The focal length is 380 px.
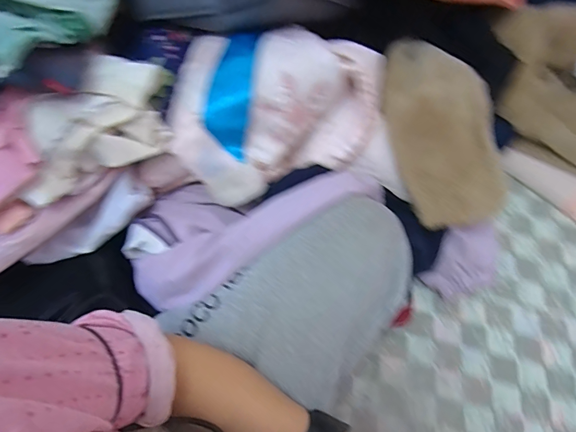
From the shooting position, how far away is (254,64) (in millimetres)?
458

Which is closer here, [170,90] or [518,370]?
[170,90]

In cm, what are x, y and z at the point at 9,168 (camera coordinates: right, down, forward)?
(-27.6, -4.7, 37.7)

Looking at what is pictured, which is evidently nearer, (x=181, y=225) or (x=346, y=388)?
(x=181, y=225)

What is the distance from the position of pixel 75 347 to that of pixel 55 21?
32.4 cm

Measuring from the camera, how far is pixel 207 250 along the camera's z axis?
448 millimetres

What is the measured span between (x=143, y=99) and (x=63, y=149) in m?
0.10

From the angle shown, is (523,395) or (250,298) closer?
(250,298)

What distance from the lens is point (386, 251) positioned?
1.423 feet

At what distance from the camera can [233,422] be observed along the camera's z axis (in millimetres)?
345

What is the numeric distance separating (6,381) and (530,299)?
637 millimetres

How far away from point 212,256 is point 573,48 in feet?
1.96

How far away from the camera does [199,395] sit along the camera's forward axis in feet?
1.12

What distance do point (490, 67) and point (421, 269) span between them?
0.33 meters

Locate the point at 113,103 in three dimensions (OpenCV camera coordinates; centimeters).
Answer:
(-18.5, -11.9, 40.4)

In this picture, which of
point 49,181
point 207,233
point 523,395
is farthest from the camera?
point 523,395

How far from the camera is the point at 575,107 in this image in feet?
1.86

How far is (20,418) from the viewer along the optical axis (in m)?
0.16

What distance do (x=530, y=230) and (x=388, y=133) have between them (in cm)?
31.1

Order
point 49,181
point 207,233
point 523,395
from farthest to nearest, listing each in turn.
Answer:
point 523,395 > point 207,233 > point 49,181

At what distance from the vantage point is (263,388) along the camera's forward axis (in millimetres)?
368

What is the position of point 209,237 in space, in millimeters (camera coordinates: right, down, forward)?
(-96, 26, 466)

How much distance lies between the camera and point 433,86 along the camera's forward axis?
510 millimetres
